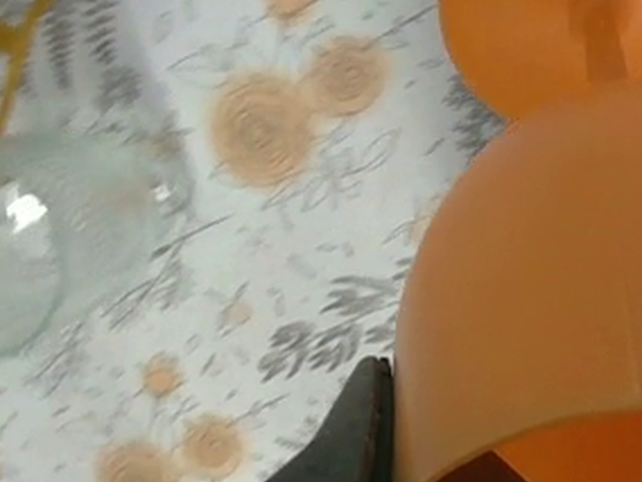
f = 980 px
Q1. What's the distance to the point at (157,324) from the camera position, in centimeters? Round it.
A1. 43

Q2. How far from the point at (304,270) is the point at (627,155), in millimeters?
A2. 294

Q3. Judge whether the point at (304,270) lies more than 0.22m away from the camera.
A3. yes

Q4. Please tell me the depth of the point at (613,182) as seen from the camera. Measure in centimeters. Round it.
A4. 11

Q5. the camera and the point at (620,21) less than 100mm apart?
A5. no

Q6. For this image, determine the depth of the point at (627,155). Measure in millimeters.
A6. 116

